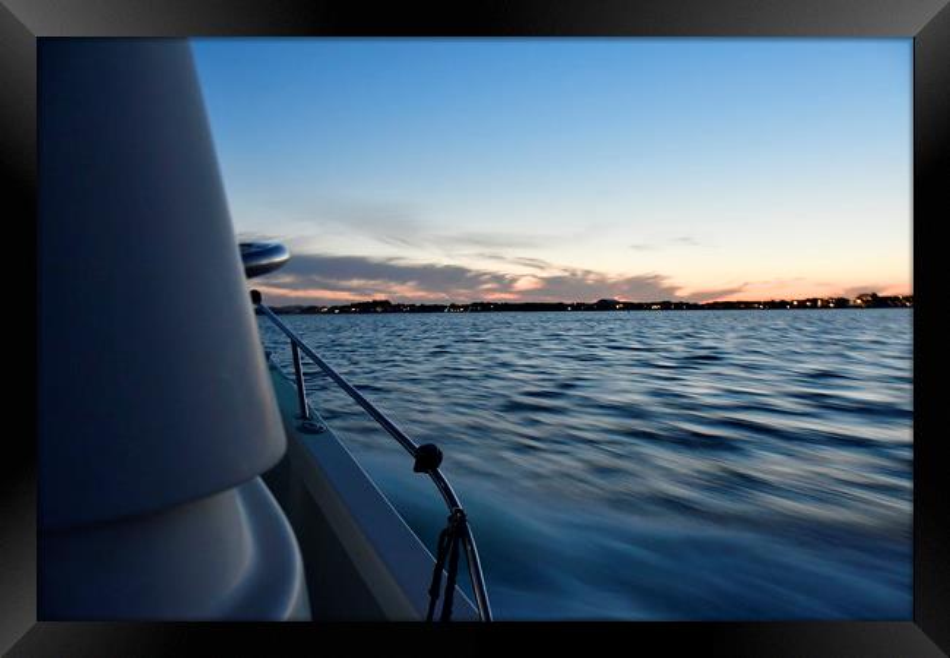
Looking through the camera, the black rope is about 184 cm away.
